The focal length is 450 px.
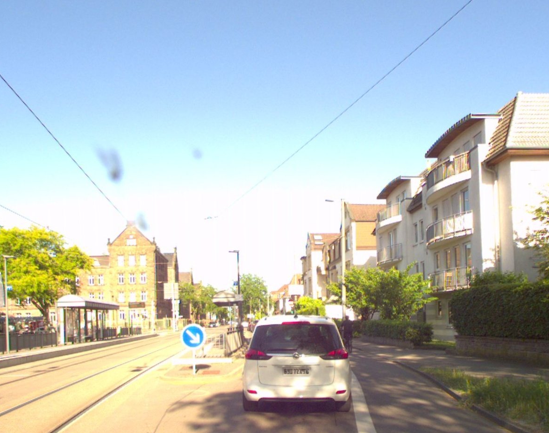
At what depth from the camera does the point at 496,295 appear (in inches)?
528

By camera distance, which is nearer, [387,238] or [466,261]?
[466,261]

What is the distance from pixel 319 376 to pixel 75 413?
14.0 feet

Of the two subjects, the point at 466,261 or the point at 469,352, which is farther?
the point at 466,261

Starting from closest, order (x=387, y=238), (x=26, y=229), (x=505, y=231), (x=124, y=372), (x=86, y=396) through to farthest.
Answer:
(x=86, y=396) < (x=124, y=372) < (x=505, y=231) < (x=387, y=238) < (x=26, y=229)

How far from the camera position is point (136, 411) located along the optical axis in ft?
23.8

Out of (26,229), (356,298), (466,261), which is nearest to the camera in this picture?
(466,261)

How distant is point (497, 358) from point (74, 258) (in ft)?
167

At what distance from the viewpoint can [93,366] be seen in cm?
1537

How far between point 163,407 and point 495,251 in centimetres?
1946

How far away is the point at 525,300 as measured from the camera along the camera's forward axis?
12049mm

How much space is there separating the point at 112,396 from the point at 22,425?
100 inches

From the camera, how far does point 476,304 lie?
14386 mm

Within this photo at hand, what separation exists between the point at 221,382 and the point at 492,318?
28.0 ft

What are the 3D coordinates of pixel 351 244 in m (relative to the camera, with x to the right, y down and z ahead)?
(8.04, 3.08, 48.16)

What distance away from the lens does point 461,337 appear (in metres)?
15.5

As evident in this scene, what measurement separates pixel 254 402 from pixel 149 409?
6.29 feet

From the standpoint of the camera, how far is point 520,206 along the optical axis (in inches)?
842

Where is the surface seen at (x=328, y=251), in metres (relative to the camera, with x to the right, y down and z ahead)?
(7.18, 4.89, 61.61)

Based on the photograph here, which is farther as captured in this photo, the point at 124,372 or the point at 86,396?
the point at 124,372

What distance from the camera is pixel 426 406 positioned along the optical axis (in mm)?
7432

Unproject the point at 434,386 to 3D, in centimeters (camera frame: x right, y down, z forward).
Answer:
(358, 373, 963)

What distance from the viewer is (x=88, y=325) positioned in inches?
1269
